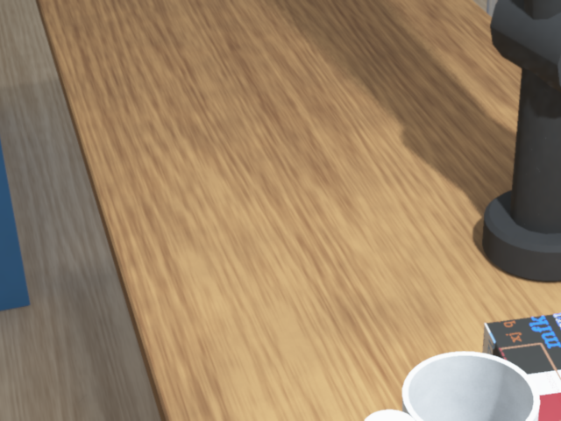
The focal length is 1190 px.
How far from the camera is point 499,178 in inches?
42.94

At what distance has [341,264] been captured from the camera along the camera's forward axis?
984 mm

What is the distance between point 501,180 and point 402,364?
279mm

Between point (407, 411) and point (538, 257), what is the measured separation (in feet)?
0.976

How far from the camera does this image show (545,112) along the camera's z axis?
89.5 cm

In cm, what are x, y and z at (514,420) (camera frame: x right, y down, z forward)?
(14.2, 12.7, 72.5)

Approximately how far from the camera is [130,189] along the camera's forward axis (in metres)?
1.097

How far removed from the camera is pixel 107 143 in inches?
46.11

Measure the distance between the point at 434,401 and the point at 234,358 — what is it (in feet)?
0.653

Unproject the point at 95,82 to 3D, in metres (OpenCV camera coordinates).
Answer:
(-0.199, -0.139, 1.287)

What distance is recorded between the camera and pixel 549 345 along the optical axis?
77.0 cm

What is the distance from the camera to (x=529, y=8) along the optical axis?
2.837 feet

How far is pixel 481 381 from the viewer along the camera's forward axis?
729 millimetres

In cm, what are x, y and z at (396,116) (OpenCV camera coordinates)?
(11.6, -9.5, 119.9)

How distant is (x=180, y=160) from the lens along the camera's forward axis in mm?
1139
